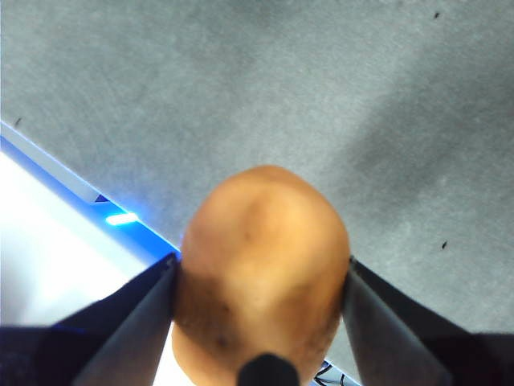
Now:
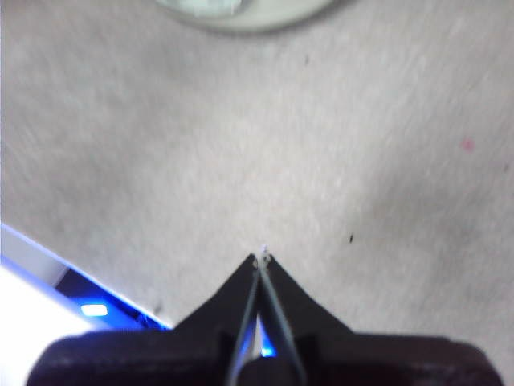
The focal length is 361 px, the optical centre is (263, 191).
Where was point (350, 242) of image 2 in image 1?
[442, 248]
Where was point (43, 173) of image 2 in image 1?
[125, 134]
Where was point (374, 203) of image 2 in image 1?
[480, 210]
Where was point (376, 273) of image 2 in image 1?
[462, 282]
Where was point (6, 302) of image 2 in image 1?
[95, 255]
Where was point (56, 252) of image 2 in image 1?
[140, 216]
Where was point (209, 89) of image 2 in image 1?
[307, 49]
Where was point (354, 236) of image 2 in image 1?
[448, 242]
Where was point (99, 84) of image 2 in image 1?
[181, 31]
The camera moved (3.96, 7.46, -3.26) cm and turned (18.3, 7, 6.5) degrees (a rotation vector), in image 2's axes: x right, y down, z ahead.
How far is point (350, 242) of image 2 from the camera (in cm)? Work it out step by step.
In image 1: (442, 248)
Lens distortion: small
With the camera's turn undone = (442, 248) rotated by (-18.3, -7, -6.5) degrees = (416, 350)
Parallax in y = 350 − 242 = 108 px
Pixels from centre = 350 − 191 = 159 px
Depth = (focal length × move down − pixels from centre × move ahead) ÷ parallax = (361 × 7.46 − 159 × (-3.26)) ÷ 108 = (2693.06 − (-518.34)) ÷ 108 = 3211.4 ÷ 108 = 29.7 cm
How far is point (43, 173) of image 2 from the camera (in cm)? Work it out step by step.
In image 1: (125, 134)
Lens distortion: small
With the camera's turn undone = (125, 134) rotated by (-18.3, -7, -6.5) degrees = (71, 270)
Parallax in y = 270 − 173 = 97 px
Pixels from centre = 270 − 191 = 79 px
Depth = (focal length × move down − pixels from centre × move ahead) ÷ parallax = (361 × 7.46 − 79 × (-3.26)) ÷ 97 = (2693.06 − (-257.54)) ÷ 97 = 2950.6 ÷ 97 = 30.4 cm
